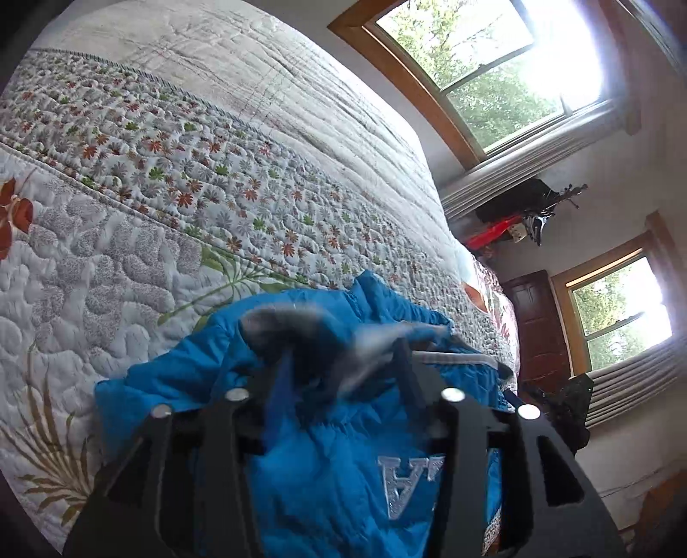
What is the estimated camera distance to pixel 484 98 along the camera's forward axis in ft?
4.349

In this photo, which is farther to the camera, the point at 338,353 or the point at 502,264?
the point at 502,264

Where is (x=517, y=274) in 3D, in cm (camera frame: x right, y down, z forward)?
(177.3, -8.2, 230.6)

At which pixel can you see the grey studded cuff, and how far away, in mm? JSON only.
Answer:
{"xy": [283, 322], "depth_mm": 112}

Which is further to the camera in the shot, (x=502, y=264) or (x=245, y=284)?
(x=502, y=264)

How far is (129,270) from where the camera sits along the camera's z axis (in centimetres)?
12.6

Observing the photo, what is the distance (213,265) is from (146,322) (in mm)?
65

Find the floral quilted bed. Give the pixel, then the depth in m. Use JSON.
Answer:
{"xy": [180, 180], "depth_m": 0.170}

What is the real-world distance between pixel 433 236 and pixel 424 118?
1379mm

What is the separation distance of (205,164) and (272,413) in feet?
0.695

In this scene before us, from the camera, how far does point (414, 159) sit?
0.679 metres

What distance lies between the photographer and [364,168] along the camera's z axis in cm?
40.2

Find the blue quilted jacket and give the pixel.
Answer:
(335, 480)

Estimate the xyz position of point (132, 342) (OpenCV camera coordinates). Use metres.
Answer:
(-0.125, 0.036, 0.115)

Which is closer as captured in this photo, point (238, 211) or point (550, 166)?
point (238, 211)

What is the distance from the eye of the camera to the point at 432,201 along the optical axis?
2.038ft

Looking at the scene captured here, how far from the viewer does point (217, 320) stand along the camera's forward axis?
0.137 metres

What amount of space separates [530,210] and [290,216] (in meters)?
2.279

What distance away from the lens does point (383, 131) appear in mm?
570

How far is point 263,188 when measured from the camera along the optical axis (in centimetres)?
23.1
